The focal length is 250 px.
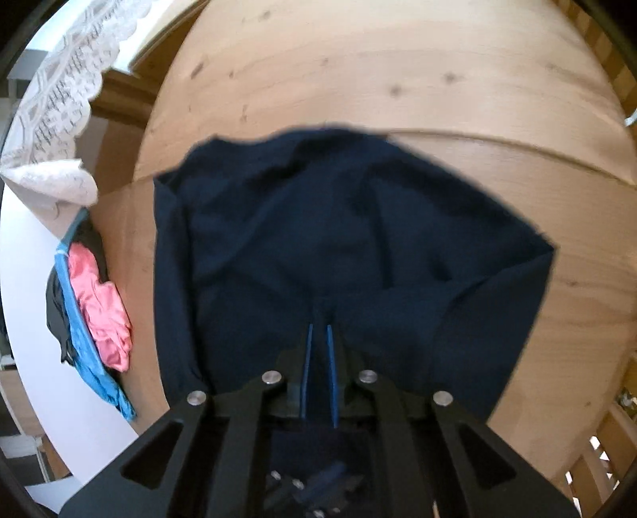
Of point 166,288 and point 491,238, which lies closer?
point 491,238

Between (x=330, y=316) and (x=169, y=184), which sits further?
(x=169, y=184)

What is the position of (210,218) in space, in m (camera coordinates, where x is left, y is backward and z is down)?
(0.084, -0.181, -0.037)

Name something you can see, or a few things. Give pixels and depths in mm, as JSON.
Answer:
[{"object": "garment", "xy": [339, 247], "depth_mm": 137}, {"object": "pale wooden table", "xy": [378, 71], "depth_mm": 120}]

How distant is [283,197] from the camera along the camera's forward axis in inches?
6.04

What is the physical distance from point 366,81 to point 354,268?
4.79 inches

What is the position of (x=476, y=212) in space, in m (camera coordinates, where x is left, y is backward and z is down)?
(-0.084, -0.107, -0.028)

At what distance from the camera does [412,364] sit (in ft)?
0.38

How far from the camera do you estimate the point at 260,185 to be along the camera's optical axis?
0.16 metres

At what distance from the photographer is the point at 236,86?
0.587 feet

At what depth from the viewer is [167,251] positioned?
7.33 inches

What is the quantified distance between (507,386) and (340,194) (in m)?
0.15

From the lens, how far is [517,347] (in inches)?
3.64

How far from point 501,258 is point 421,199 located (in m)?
0.06

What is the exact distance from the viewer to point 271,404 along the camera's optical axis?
0.237ft

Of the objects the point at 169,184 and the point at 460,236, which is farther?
the point at 169,184

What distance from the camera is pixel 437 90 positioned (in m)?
0.10

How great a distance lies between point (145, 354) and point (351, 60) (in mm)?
389
